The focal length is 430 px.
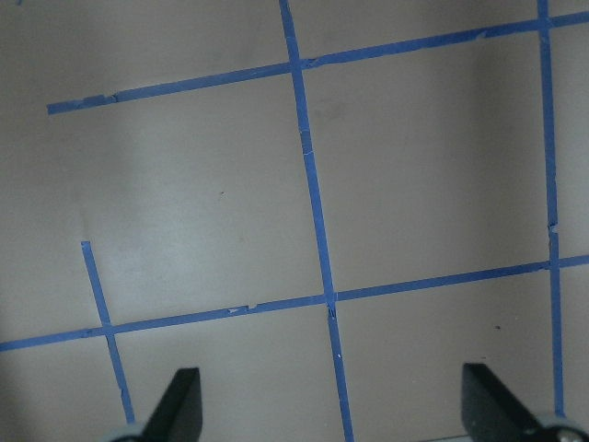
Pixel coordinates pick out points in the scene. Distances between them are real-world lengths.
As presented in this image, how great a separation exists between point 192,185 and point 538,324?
400 millimetres

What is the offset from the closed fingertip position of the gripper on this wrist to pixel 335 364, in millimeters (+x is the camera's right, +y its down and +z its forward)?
(32, 102, 318)

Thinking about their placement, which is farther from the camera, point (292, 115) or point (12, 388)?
point (12, 388)

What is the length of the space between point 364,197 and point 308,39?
0.533 ft

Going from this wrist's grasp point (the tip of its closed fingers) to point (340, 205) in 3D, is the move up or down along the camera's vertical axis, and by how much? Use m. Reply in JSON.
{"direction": "up", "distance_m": 0.073}

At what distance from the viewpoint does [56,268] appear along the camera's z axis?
1.498 feet

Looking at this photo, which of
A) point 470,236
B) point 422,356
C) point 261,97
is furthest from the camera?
point 422,356

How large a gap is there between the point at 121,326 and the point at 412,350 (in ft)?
1.054

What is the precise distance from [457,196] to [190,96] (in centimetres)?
28.6

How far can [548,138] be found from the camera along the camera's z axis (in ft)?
1.389

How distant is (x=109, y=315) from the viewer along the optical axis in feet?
1.534

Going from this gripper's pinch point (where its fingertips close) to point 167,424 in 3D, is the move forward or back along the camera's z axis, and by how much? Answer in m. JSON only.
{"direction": "back", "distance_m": 0.049}

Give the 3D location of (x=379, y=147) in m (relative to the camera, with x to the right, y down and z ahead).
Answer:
(0.083, -0.073, 0.427)

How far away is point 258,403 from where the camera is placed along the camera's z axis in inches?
19.27

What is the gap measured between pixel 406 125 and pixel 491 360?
27.7 centimetres

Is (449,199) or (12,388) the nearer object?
(449,199)

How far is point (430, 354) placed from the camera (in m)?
0.475

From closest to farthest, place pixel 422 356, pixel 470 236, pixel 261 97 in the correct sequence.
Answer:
pixel 261 97
pixel 470 236
pixel 422 356

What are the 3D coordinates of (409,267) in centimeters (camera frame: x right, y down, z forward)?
(12.0, 4.9, 45.3)

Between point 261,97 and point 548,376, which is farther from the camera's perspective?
point 548,376

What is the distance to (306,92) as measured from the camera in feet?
1.366

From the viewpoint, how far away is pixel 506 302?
46.0 centimetres

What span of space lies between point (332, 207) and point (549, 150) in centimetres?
22.3

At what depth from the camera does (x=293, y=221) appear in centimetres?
44.4

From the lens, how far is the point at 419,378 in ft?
1.576

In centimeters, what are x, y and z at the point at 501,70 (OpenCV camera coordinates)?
(19.6, -14.5, 41.0)

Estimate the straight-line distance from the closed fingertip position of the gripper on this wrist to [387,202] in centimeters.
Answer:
30.0
